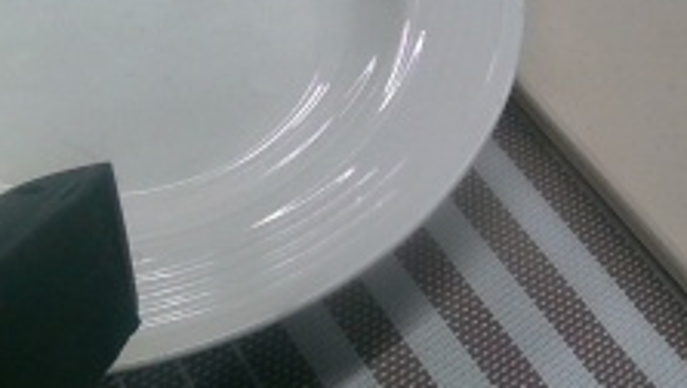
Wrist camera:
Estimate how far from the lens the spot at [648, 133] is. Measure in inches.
The depth is 7.5 inches.
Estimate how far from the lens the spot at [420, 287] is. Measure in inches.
The depth is 6.6 inches.
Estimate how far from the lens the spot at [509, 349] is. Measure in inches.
The depth is 6.3 inches.
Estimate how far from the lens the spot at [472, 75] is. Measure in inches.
The depth is 6.3 inches.
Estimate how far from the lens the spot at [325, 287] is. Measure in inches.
The depth is 5.2 inches.
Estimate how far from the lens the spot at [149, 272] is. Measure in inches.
The depth is 5.5 inches.
